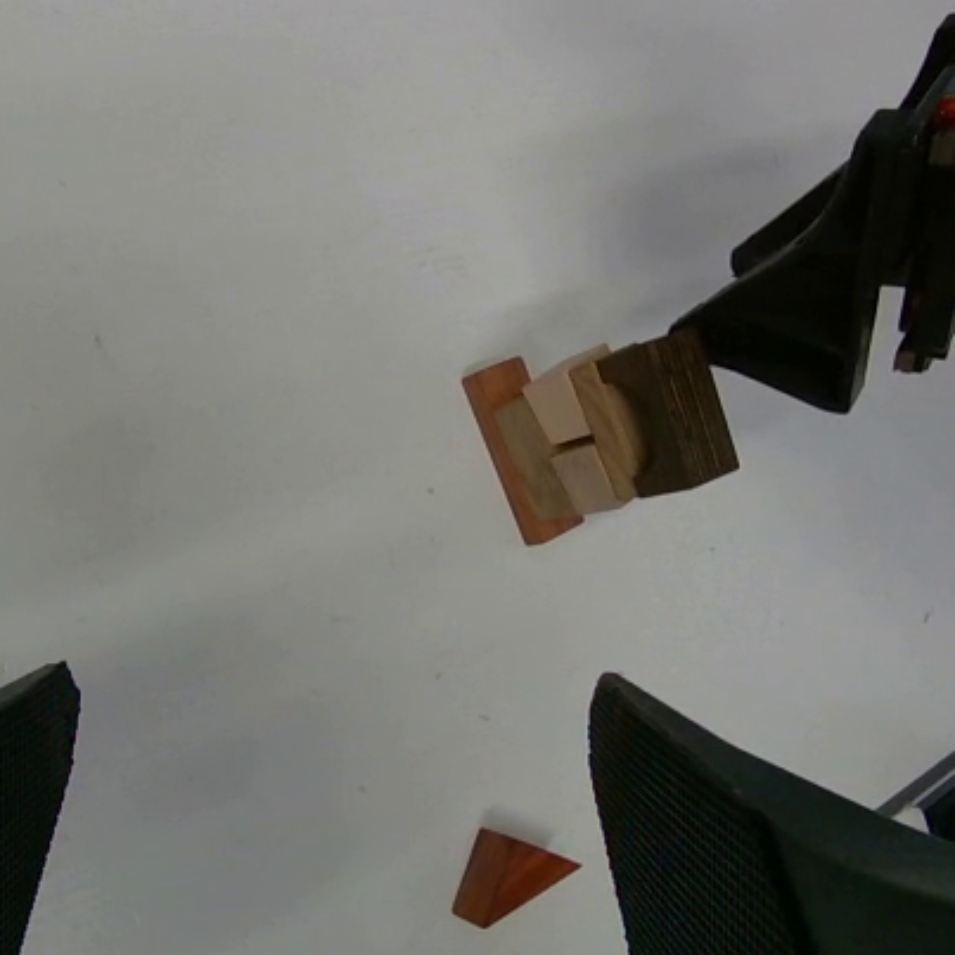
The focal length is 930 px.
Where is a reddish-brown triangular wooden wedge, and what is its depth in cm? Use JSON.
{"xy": [513, 870], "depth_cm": 41.9}
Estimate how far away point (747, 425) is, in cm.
54.0
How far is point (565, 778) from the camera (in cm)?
46.8
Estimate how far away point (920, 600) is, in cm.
60.1
